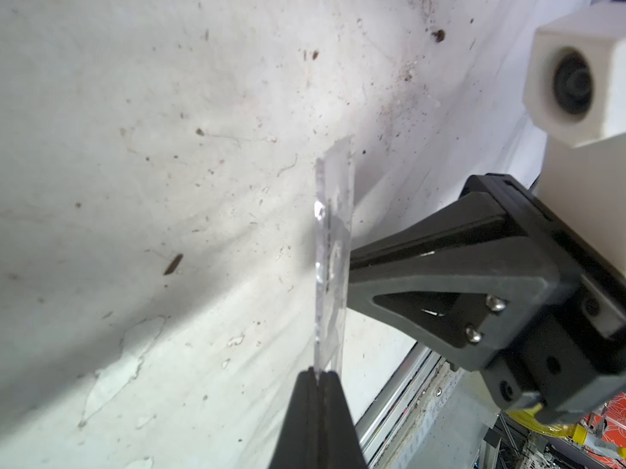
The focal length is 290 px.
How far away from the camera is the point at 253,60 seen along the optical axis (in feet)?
0.319

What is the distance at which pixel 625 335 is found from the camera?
0.102 metres

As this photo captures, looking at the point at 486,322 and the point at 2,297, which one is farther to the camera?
the point at 486,322

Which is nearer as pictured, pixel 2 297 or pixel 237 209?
pixel 2 297

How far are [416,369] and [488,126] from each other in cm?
21.9

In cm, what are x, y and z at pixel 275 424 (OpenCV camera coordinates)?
(-2.0, 9.6, 15.9)

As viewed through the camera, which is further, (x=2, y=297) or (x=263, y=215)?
(x=263, y=215)

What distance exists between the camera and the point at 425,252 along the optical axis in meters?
0.139

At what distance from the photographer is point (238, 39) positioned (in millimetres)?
92

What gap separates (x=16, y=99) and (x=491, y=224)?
16.6cm

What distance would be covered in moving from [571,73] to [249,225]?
119mm

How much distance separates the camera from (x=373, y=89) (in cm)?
13.8

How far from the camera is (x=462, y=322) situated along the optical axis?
142 millimetres

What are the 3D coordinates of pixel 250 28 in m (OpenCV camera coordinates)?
(-0.020, -0.064, 0.094)

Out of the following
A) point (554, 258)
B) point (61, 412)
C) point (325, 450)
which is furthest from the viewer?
point (554, 258)

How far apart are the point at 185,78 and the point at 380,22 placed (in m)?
0.095

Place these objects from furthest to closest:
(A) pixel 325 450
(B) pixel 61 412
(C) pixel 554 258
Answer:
(C) pixel 554 258 > (B) pixel 61 412 > (A) pixel 325 450

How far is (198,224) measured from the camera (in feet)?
0.333

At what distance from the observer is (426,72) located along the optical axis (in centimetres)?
16.4

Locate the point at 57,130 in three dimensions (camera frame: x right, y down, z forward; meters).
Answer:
(-0.062, -0.024, 0.072)

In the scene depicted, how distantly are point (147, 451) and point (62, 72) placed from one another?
0.121m

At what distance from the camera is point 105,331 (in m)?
0.092

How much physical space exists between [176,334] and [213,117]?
0.073 m
